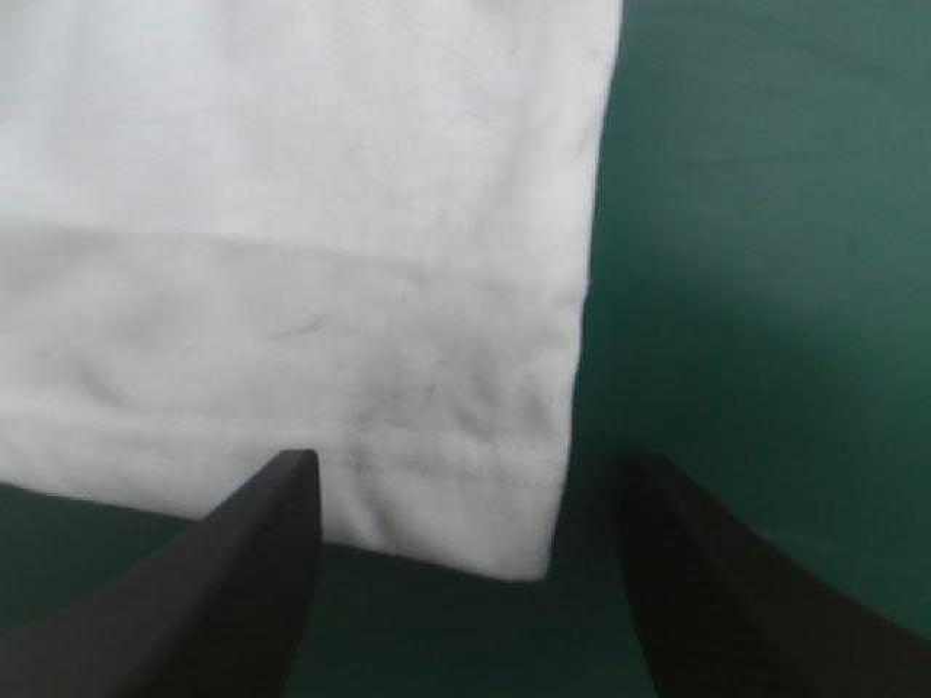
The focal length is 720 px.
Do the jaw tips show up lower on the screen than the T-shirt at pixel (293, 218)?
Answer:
yes
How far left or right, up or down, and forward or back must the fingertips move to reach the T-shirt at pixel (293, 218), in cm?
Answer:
3.0 centimeters left, 4.6 centimeters up and 1.4 centimeters forward
